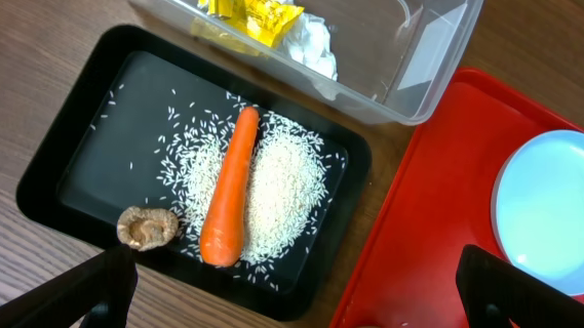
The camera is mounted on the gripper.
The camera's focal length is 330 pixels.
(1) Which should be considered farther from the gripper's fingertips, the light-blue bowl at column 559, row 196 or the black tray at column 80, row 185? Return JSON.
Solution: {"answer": "light-blue bowl"}
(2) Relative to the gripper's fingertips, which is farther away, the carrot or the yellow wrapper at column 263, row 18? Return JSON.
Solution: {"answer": "yellow wrapper"}
